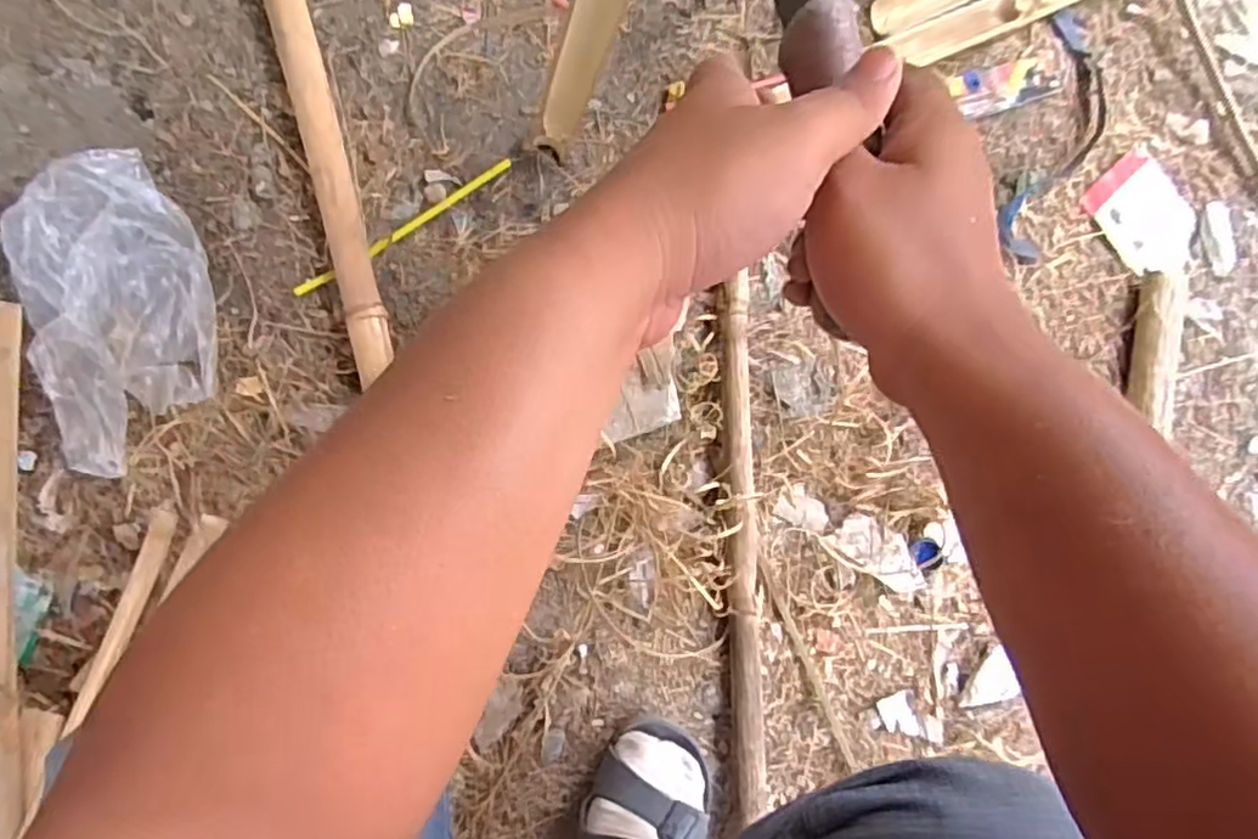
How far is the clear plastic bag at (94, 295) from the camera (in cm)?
65.5
